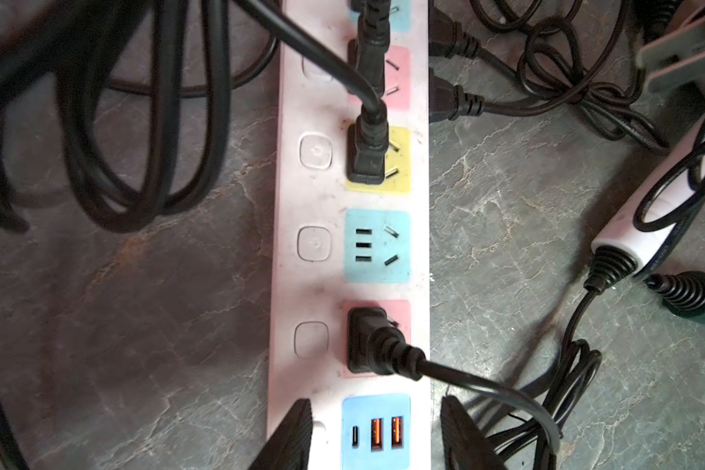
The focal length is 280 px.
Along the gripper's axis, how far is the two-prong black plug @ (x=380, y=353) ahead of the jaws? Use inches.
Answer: 0.6 in.
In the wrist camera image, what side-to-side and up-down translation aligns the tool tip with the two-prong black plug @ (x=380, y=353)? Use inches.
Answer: Right 0.1 in, up 0.3 in.
